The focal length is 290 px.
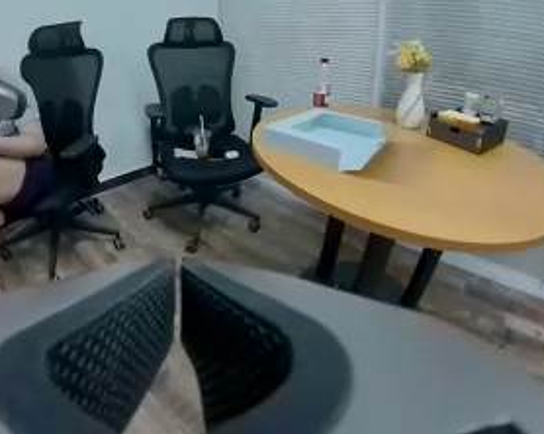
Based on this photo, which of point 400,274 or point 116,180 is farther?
point 116,180

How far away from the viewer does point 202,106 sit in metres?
1.617

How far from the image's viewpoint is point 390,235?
0.585 m

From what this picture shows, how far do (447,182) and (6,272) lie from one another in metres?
1.801

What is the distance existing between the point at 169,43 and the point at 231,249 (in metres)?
1.206

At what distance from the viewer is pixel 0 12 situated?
81.6 centimetres

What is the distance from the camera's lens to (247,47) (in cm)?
173.8

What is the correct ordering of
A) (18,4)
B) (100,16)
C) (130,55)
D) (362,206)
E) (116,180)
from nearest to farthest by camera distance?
(362,206)
(18,4)
(100,16)
(130,55)
(116,180)

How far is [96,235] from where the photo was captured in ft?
4.986

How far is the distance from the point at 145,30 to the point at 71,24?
2.525ft

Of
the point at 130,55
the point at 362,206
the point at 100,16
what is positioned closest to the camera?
the point at 362,206

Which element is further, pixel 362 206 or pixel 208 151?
pixel 208 151

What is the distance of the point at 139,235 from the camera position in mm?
1593

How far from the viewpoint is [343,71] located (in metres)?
1.494

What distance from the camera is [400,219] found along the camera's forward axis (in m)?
0.593

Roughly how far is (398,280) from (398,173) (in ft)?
3.145

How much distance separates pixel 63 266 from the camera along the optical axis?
1.284 meters

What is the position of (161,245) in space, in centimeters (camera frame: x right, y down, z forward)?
(-58.2, 17.5, 157.0)

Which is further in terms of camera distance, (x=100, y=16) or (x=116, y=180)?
(x=116, y=180)

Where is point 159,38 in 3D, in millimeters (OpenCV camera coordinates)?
(-714, -1174, 1607)

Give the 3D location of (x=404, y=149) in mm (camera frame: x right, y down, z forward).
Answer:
(415, -186, 916)

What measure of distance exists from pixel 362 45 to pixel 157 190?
160.1 centimetres

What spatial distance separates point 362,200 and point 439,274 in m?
1.235
